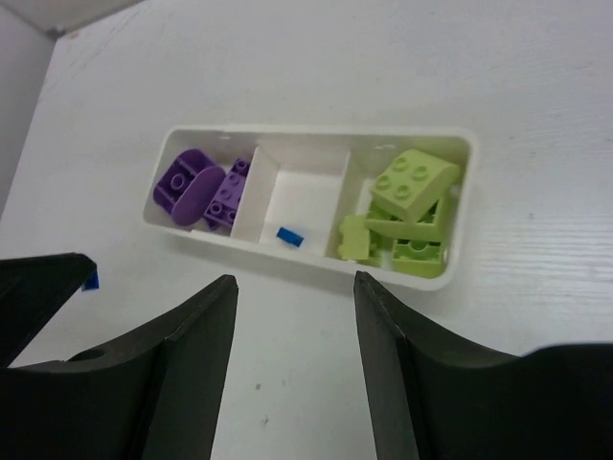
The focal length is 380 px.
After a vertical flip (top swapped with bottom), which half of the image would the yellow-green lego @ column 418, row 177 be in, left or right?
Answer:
Right.
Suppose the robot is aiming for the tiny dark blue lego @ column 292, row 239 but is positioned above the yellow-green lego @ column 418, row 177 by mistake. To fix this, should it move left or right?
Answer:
Left.
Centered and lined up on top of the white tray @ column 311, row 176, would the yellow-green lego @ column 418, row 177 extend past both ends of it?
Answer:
No.
